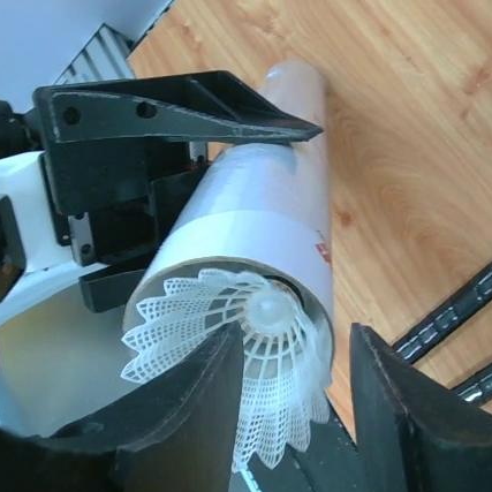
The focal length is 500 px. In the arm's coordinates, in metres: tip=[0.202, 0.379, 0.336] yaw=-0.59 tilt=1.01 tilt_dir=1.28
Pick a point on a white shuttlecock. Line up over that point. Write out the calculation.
White shuttlecock: at (217, 299)
Where the gripper would land: (293, 331)
Error right in the picture ≈ -0.022 m
Error up in the picture ≈ 0.011 m
Picture right, in the arm's axes = (cos(yaw), sin(yaw)) = (cos(-0.59), sin(-0.59)) = (0.831, -0.556)
Picture up, in the arm's axes = (-sin(yaw), cos(yaw)) = (0.556, 0.831)
Move = error right · picture right + error up · picture up = -0.022 · (0.831, -0.556) + 0.011 · (0.556, 0.831) = (-0.012, 0.021) m
Goal = tip + move = (0.202, 0.379) + (-0.012, 0.021) = (0.190, 0.400) m
Distance to move = √((-0.012)² + 0.021²) = 0.024 m
Lined up to begin with (within 0.02 m)? 0.024 ≥ 0.02, so no
